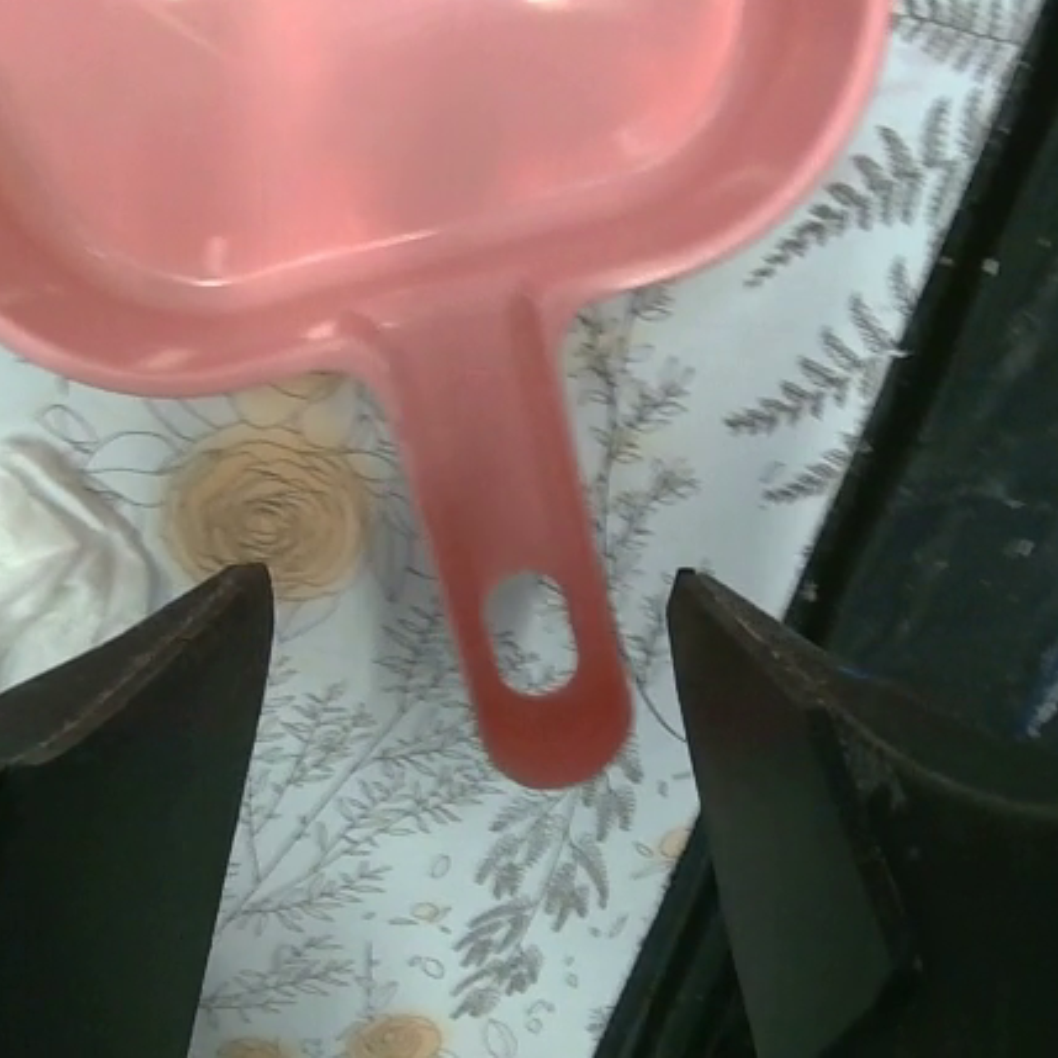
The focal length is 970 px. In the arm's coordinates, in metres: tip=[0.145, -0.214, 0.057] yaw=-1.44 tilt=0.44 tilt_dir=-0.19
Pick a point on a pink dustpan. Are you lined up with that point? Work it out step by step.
Pink dustpan: pixel (205, 131)
Where the gripper would land: (467, 580)
Gap right in the image ≈ -0.036 m
Gap up in the image ≈ 0.063 m
Image right, in the arm's axes = (cos(yaw), sin(yaw)) = (cos(-1.44), sin(-1.44)) = (0.130, -0.991)
Image up, in the arm's axes = (-sin(yaw), cos(yaw)) = (0.991, 0.130)
Move = gap right × image right + gap up × image up = -0.036 × (0.130, -0.991) + 0.063 × (0.991, 0.130) = (0.058, 0.044) m
New position = tip + move = (0.145, -0.214) + (0.058, 0.044) = (0.203, -0.170) m
Length of the move = √(0.058² + 0.044²) = 0.073 m
Lined up (within 0.02 m)? 0.073 ≥ 0.02, so no
